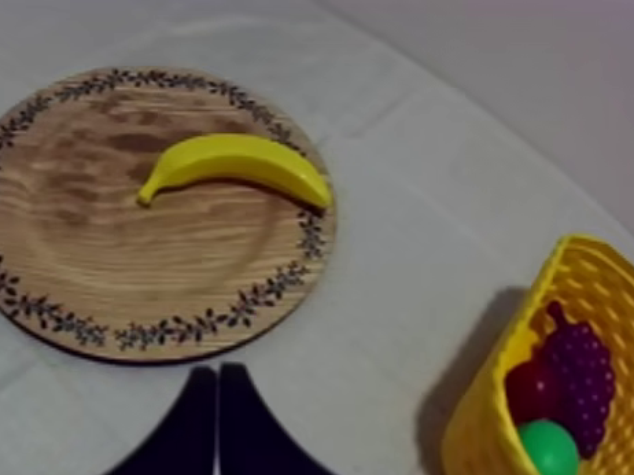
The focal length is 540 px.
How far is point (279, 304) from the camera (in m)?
0.371
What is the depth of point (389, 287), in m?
0.411
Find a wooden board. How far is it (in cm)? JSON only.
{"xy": [154, 283], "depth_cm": 37.4}
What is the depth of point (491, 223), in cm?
47.5
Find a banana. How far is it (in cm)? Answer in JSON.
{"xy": [212, 157], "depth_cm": 41.1}
